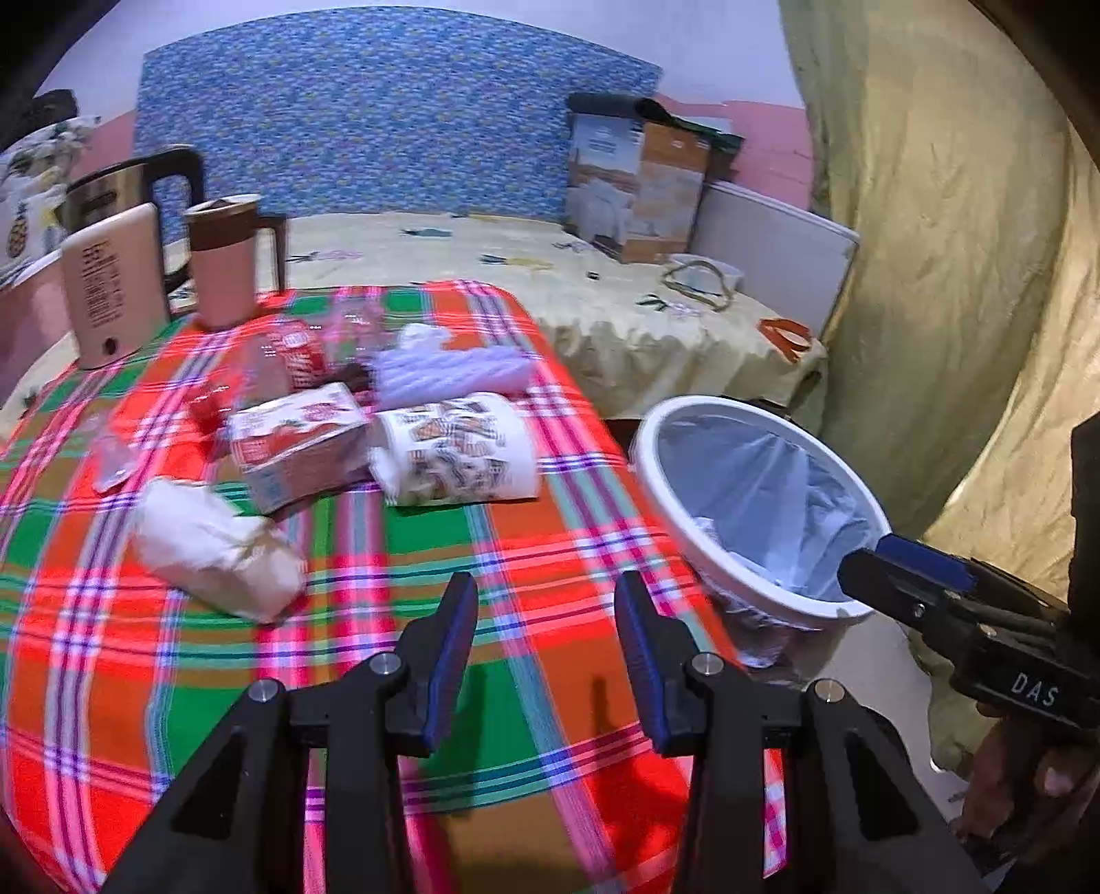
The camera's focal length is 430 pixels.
### Suppose a robot must pull the brown mug, not push it, so it lines up with the image centre. Which side of the brown mug should the gripper hold, left or right?
right

### Scanning the image column by column from left to right, which do you reach first, the crumpled white paper wad or the patterned paper cup?
the crumpled white paper wad

### With pixel x growing to the right, is the x of the crumpled white paper wad minus the x of the patterned paper cup negative or positive?
negative

### If this photo were rotated 180 degrees, which would then sit nearer the bottom edge, the crumpled white paper wad or the brown mug?
the brown mug

### If this image were split down the middle into two tiles, which tile would lack the brown mug, right or left?
right

### By the rule that equal-sized things look smaller with distance, which of two equal-sized objects at these positions would seem largest, the crumpled white paper wad or the brown mug?
the crumpled white paper wad

